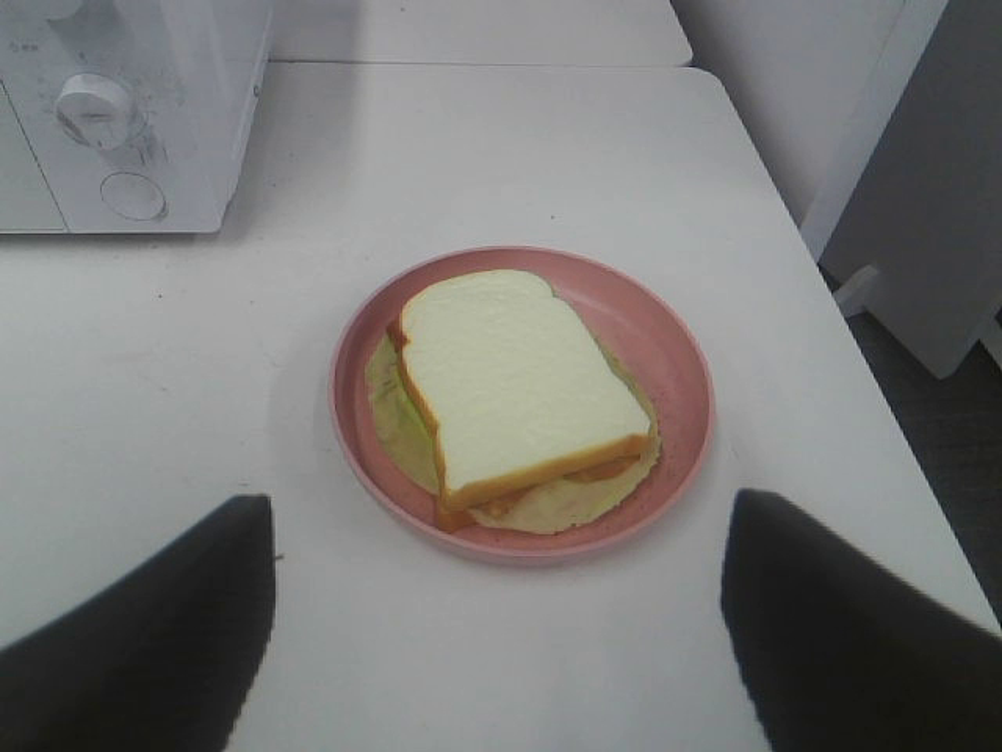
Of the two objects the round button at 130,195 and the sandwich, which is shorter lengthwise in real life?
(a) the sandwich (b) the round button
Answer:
(b) the round button
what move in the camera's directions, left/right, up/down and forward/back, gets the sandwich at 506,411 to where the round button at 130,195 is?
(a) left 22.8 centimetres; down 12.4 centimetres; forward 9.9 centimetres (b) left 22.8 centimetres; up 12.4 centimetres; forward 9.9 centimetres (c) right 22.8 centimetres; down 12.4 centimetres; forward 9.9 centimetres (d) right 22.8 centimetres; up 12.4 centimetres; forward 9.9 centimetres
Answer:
(b) left 22.8 centimetres; up 12.4 centimetres; forward 9.9 centimetres
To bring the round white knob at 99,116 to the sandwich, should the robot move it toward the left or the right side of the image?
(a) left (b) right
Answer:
(b) right
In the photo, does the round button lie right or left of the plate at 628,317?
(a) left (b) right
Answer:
(a) left
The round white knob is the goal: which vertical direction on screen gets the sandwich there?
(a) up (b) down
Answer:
(a) up
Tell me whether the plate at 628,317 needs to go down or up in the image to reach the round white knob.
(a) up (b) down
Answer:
(a) up
